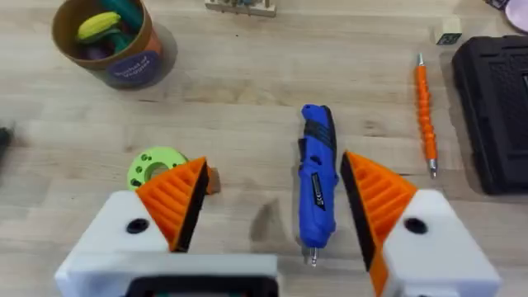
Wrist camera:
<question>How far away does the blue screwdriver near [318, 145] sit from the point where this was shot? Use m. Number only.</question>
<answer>0.426</answer>
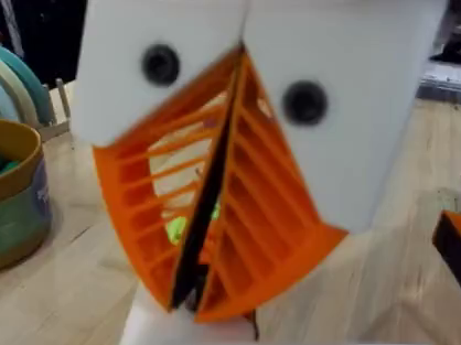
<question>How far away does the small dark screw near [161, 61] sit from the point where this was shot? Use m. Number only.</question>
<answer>0.116</answer>
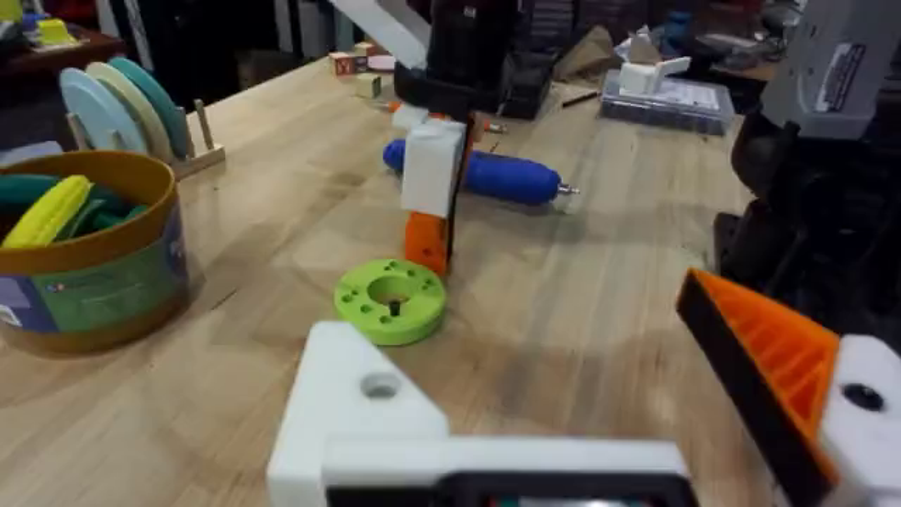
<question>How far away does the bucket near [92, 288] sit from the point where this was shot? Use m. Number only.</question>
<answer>0.329</answer>
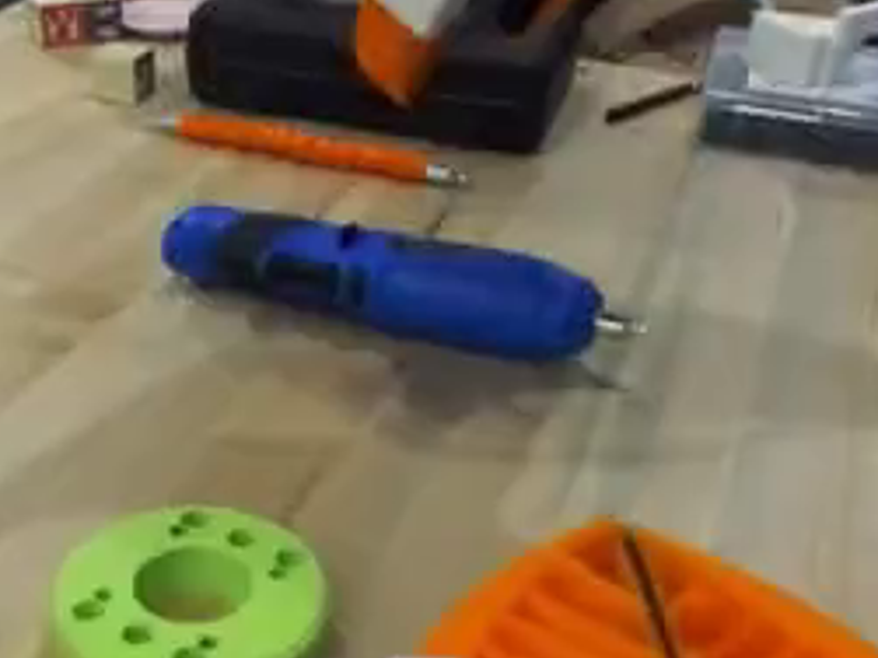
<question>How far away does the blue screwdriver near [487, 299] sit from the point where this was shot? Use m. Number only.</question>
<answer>0.547</answer>
